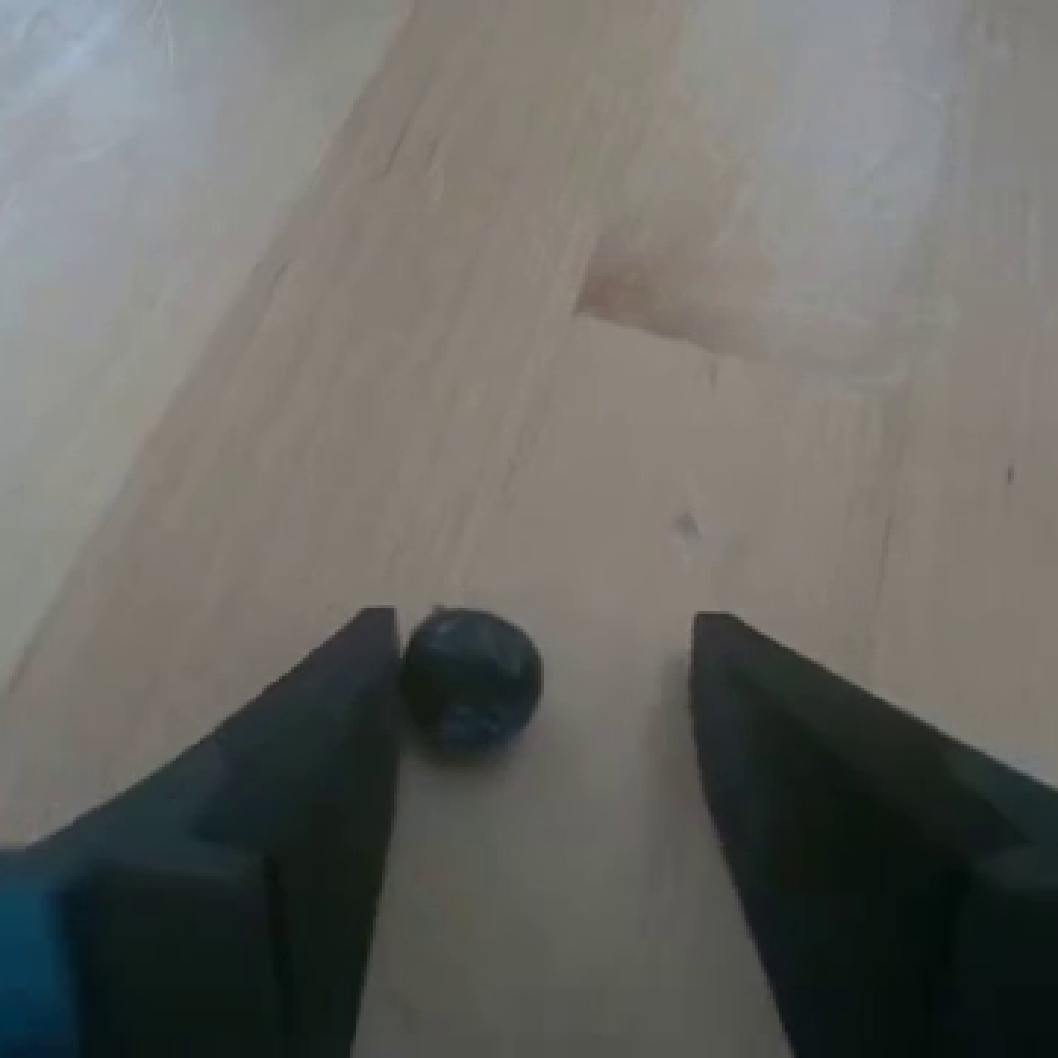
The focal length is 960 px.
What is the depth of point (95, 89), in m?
0.15
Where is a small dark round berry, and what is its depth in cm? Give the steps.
Pixel: (471, 677)
Edge pixels: (401, 687), (542, 687)
Size in the image = 542 - 401 = 141 px
Actual size ≈ 1.5 cm
Depth = focal length · actual size / size in the image = 960 · 1.5 / 141 = 10.2 cm
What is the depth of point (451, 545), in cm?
11.0
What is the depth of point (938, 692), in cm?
10.6
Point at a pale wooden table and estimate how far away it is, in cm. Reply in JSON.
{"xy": [42, 386], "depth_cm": 12.2}
